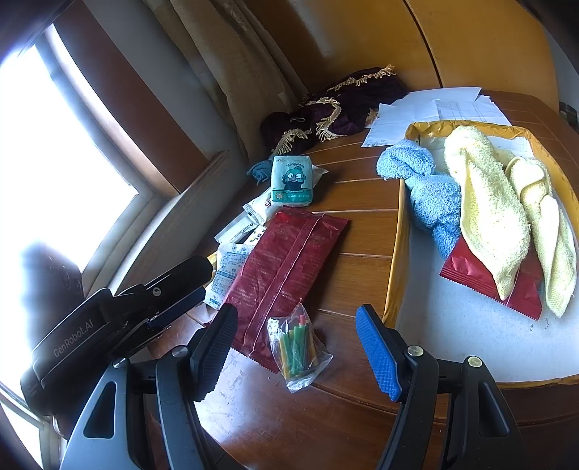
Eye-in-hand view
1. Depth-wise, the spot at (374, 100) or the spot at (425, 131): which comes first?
The spot at (425, 131).
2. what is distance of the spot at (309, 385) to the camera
About 155 millimeters.
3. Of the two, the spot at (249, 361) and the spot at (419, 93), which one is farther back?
The spot at (419, 93).
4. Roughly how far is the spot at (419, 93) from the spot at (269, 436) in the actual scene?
About 715 millimeters.
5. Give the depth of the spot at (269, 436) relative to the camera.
About 137 millimeters.
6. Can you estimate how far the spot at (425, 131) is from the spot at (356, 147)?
About 150 millimeters.
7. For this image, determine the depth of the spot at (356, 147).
About 362 millimeters.
